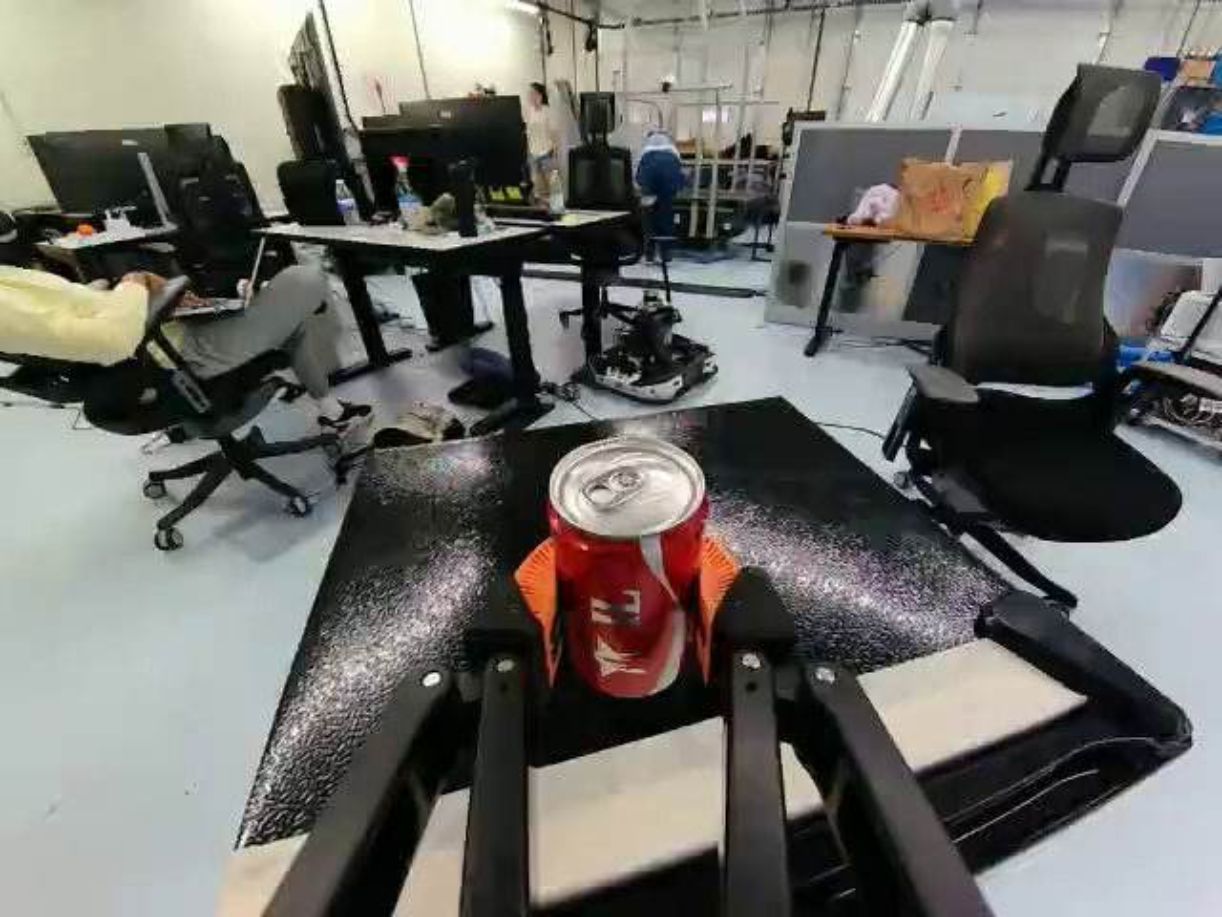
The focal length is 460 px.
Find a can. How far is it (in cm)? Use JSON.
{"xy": [625, 495], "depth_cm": 16.1}
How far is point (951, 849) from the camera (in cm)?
8.4
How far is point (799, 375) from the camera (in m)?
2.661
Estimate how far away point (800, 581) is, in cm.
32.1
